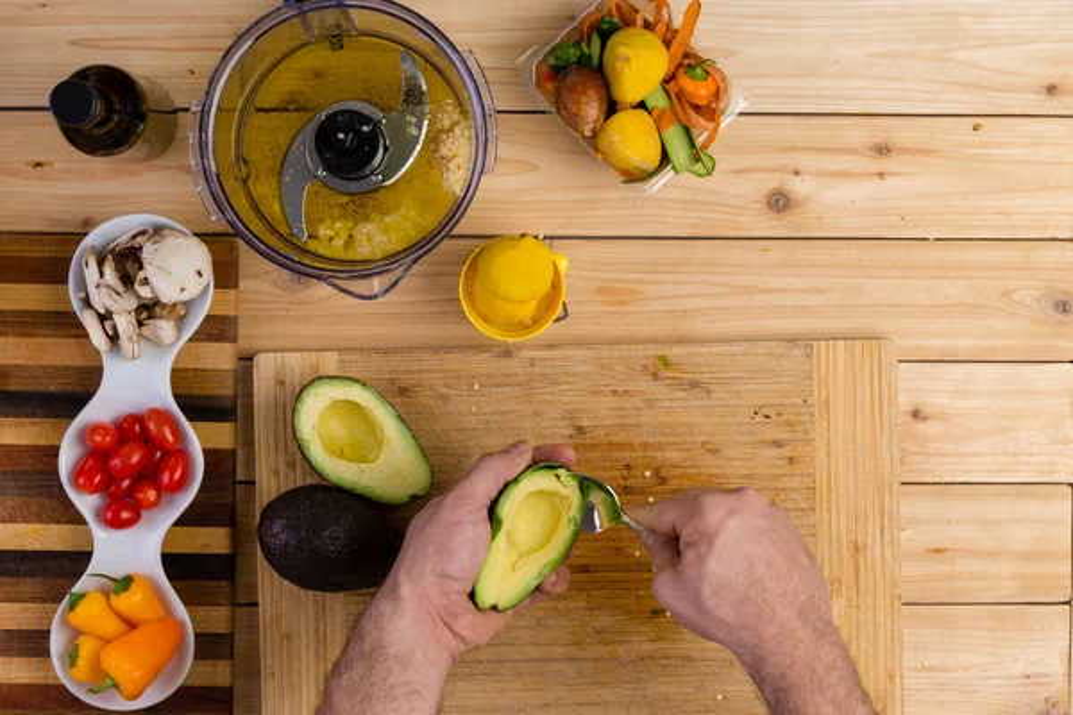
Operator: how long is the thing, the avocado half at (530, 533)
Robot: 11.1 centimetres
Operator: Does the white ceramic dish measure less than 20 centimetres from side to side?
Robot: yes
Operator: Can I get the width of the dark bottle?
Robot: 6.1 centimetres
